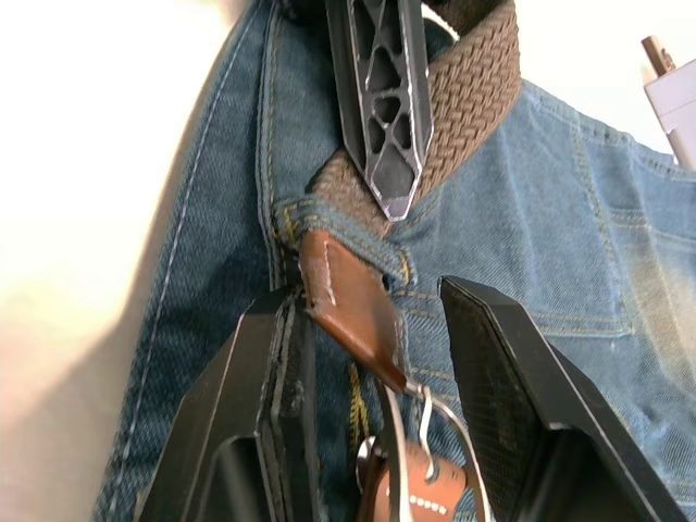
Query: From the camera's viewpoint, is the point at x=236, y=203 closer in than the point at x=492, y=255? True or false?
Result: true
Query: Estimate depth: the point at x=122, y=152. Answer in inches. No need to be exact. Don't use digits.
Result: five inches
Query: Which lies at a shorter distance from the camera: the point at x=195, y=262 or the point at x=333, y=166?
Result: the point at x=195, y=262
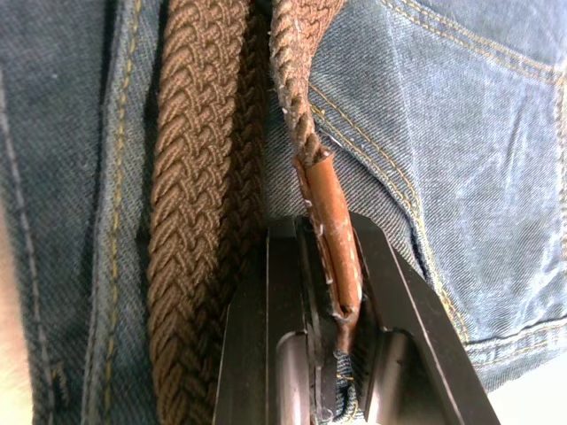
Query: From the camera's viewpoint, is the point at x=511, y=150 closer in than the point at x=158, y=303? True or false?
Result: false
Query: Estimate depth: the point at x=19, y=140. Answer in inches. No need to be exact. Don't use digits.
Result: three inches
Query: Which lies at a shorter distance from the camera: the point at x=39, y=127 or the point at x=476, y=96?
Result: the point at x=39, y=127
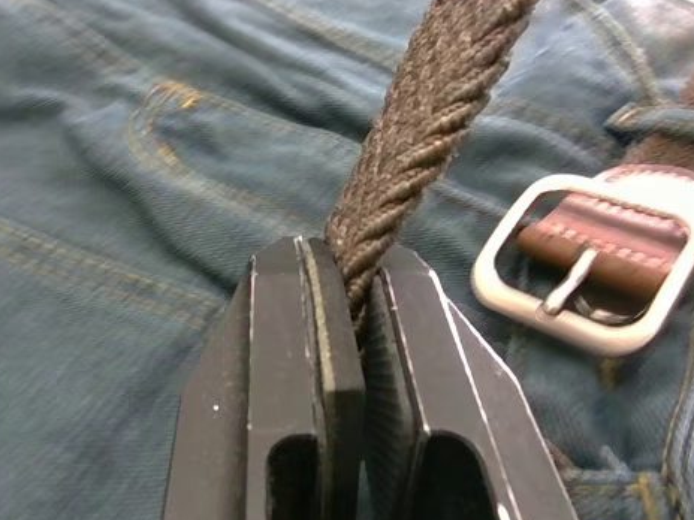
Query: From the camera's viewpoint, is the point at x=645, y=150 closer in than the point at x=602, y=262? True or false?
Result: false
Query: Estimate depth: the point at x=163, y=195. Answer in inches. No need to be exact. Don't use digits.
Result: seven inches
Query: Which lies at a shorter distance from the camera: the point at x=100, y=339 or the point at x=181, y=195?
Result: the point at x=100, y=339
